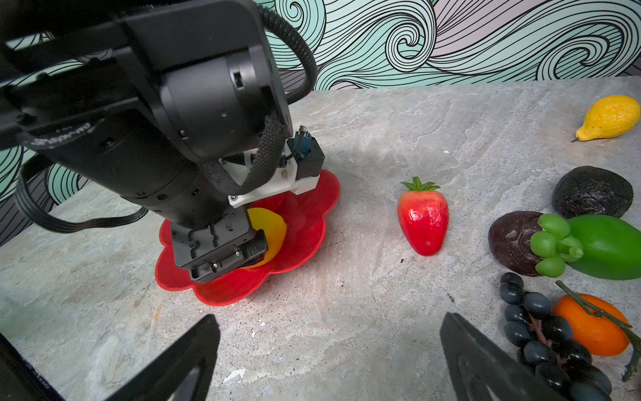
To get farther from the dark avocado at (x=591, y=193), which way should the gripper slide sideways in the camera's view, right or left?
Left.
If you read the image row by row starting at the bottom edge, which of the dark brown fruit at (x=511, y=242) or the orange at (x=589, y=330) comes up first?
The orange.
Which is nearer the right edge of the frame, the strawberry at (x=423, y=222) or the orange at (x=589, y=330)?
The orange.
Viewing this photo on a small screen that starts at the top and scrolls down, which of the dark avocado at (x=591, y=193) or the orange at (x=589, y=330) comes into view last?
The orange.
As the wrist camera sees it, which direction, right or left, takes the gripper away from contact with the orange at (x=589, y=330)?
Left.
